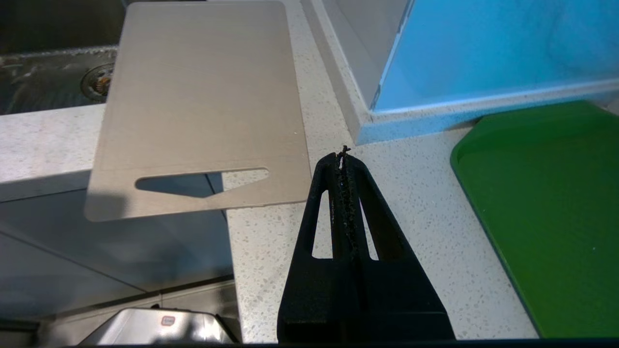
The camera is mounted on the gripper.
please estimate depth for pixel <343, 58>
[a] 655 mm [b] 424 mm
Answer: b
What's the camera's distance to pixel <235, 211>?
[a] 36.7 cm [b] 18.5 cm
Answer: a
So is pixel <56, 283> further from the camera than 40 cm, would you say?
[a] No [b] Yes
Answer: b
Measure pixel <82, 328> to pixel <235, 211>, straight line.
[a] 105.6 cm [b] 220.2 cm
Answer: a
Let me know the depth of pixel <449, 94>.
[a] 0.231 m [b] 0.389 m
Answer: b
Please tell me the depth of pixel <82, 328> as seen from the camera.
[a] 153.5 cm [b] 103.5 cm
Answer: b
